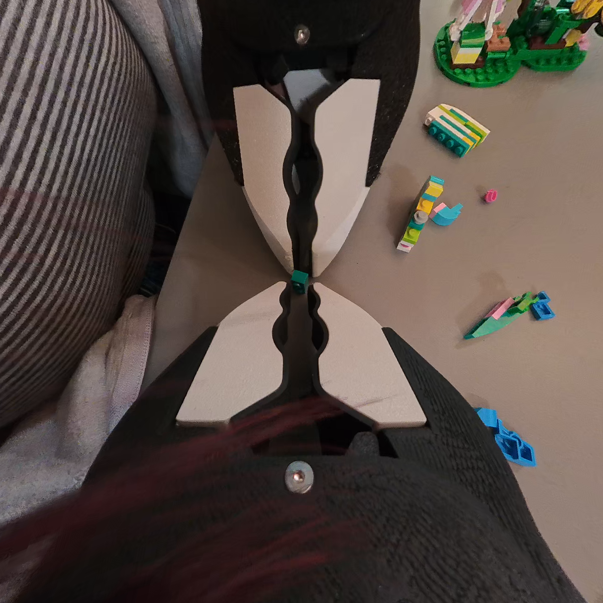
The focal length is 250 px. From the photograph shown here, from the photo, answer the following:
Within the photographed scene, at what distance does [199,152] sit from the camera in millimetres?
243

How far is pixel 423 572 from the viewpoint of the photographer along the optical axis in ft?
0.127

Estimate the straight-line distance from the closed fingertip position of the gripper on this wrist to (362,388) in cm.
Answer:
8.2

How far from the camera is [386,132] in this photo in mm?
110

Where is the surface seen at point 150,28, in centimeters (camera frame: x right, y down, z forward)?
(-9.3, -16.8, 15.5)

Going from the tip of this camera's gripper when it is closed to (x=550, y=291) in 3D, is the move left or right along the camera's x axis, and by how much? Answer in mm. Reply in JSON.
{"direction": "right", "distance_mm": 145}

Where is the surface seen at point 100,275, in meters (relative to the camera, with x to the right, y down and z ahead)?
(-0.104, -0.014, 0.131)

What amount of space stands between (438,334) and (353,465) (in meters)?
0.114

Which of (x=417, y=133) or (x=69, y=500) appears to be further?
(x=417, y=133)

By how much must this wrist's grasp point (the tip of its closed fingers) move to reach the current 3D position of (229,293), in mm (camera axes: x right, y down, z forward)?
(-45, 3, 13)

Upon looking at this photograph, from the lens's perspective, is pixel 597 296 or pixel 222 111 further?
pixel 597 296

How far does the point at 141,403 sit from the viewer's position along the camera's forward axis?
0.068 meters

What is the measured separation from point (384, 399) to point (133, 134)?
0.196 meters

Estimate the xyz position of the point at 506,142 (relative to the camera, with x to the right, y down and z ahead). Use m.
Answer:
(0.147, -0.113, 0.181)

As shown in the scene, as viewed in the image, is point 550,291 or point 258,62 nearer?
point 258,62

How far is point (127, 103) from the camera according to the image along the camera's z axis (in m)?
0.142

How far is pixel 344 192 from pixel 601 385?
165 millimetres

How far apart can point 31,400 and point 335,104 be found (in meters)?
0.197

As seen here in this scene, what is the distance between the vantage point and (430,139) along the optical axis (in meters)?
0.185

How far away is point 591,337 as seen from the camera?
0.452 feet

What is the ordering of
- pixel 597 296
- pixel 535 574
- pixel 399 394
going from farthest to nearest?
pixel 597 296 → pixel 399 394 → pixel 535 574

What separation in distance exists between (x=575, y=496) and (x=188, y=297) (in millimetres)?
222

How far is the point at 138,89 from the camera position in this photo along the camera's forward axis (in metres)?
0.153

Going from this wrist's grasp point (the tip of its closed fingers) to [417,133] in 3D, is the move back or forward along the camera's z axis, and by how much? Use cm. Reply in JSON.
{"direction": "forward", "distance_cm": 4.3}

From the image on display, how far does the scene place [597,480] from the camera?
118mm

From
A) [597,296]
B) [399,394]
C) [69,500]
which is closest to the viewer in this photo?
[399,394]

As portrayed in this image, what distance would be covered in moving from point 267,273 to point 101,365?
0.097 metres
